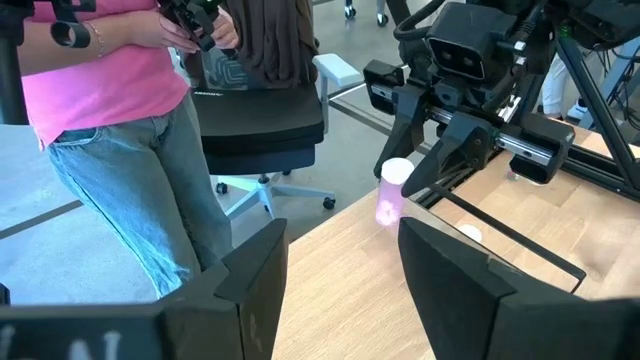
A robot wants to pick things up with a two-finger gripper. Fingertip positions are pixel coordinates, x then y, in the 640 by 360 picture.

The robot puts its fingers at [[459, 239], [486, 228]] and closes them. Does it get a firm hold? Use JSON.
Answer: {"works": true}

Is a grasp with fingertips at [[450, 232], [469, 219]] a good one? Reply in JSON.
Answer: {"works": true}

